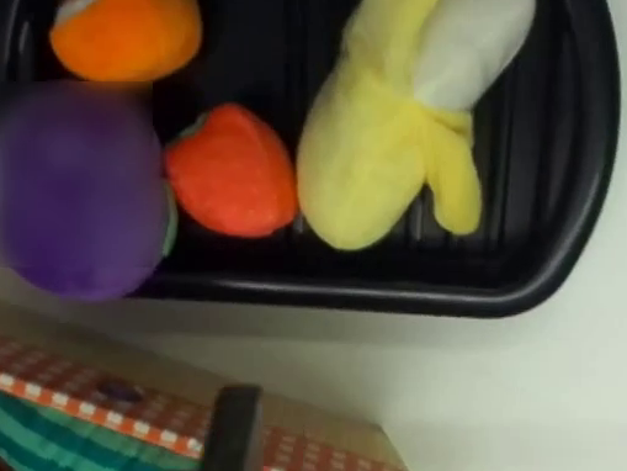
- What's the spatial distance between the purple round toy @ (79, 191) and the orange toy @ (128, 25) (millimetres)?
- It comes to 65 mm.
- What's the spatial distance between the black tray @ (595, 101) and the yellow banana toy @ (373, 127) (millimetres)?
- It comes to 85 mm.
- For this image, determine the depth of the black tray. (in millimetres)
- Somewhere near 339 mm.
- Measured side to side, is the red toy @ (233, 170) larger than 20 mm? Answer yes or no.
- yes
- What's the depth of the purple round toy @ (79, 191) in this frame (millimetres)?
- Looks like 336 mm.
